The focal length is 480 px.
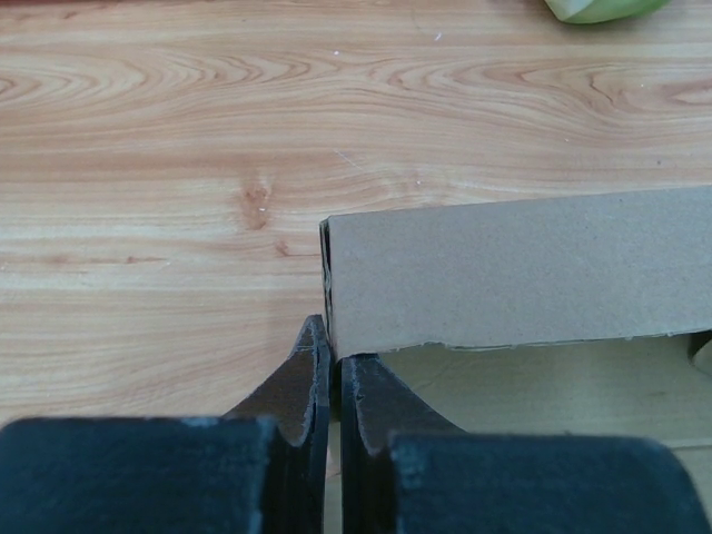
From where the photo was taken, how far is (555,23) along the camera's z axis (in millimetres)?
305

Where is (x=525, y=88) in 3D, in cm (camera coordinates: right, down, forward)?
(9.8, -10.3, 28.1)

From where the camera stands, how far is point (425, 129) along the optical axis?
269 mm

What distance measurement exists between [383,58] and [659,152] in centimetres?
16.3

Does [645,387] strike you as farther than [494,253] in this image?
Yes

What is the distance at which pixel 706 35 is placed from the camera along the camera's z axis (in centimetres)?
29.8

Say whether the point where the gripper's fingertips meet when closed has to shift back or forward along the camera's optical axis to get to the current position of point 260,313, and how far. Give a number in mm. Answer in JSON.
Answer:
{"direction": "forward", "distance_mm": 73}

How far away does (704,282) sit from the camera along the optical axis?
0.379 feet

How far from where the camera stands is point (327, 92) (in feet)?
0.93

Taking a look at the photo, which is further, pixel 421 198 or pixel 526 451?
pixel 421 198

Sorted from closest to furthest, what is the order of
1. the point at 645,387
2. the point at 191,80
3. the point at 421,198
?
the point at 645,387
the point at 421,198
the point at 191,80

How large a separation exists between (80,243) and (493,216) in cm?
21.1

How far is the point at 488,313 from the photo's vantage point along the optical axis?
0.11 m

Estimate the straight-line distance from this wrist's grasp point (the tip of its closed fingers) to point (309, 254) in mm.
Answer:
92

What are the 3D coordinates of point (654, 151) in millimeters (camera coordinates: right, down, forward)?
(159, -61, 259)

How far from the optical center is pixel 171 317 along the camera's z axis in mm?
222

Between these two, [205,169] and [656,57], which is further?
[656,57]

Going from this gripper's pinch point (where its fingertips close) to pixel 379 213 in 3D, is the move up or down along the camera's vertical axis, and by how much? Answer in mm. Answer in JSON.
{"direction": "up", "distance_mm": 33}

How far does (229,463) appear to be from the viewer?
3.1 cm

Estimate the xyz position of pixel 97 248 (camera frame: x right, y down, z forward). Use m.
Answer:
(-0.132, -0.009, 0.239)

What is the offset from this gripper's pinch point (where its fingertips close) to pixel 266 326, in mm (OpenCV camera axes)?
(-35, 8, 70)

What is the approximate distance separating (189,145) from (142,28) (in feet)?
0.36

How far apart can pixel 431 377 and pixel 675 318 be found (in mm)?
104

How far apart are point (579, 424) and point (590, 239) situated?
0.10 metres

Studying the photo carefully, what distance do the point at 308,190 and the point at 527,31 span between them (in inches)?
6.96

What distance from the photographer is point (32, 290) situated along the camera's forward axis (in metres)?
0.23

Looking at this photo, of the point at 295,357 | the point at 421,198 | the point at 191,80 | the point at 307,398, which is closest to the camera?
the point at 307,398
